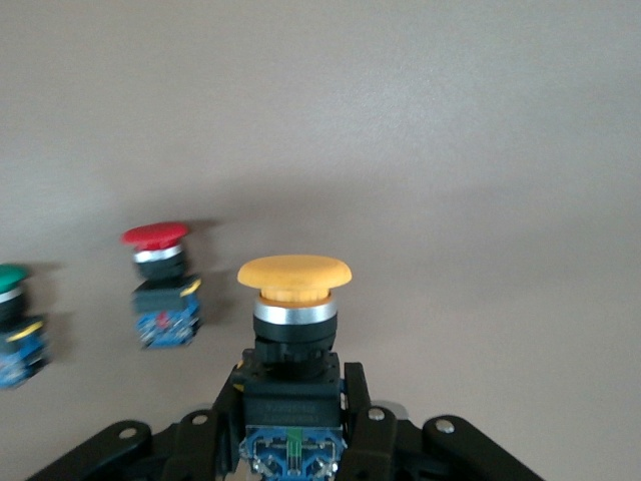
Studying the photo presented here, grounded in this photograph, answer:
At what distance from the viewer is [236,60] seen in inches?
9.52

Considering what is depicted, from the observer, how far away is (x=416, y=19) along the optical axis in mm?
236

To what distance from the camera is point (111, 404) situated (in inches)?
11.57

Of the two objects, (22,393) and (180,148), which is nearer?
(180,148)

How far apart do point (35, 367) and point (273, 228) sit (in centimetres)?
19.8

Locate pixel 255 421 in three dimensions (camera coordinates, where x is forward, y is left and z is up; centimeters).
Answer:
(13.0, 2.3, -6.1)

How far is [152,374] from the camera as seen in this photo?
28.9 cm

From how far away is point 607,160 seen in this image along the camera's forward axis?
25.3 cm

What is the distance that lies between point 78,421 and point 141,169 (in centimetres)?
20.3

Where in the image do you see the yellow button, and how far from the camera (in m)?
[295,298], 0.130 m

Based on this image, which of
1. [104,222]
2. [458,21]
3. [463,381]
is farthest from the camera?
[463,381]

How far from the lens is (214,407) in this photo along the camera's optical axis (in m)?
0.125

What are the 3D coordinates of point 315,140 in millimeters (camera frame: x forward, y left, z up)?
(252, 4, 66)

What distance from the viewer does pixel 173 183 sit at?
259 mm

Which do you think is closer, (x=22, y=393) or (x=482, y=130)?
(x=482, y=130)

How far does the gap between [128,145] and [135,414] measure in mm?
201

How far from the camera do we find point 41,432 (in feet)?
0.982

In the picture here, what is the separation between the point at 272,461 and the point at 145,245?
0.160 meters
